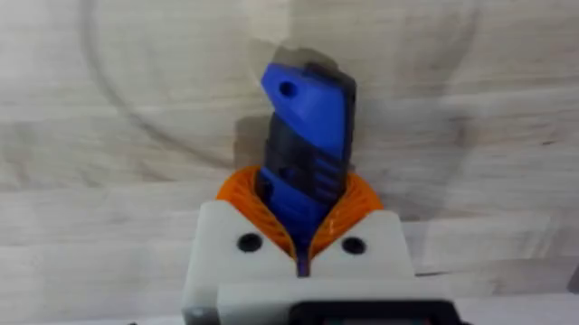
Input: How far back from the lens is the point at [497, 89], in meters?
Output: Roughly 0.179 meters.
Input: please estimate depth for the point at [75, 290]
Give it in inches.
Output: Roughly 9.9 inches.
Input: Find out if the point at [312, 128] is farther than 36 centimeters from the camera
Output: No.
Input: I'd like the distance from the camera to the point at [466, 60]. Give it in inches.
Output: Roughly 6.7 inches.
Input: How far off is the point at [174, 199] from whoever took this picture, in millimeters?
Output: Roughly 210 millimeters.
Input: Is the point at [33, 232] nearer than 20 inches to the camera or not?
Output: Yes.
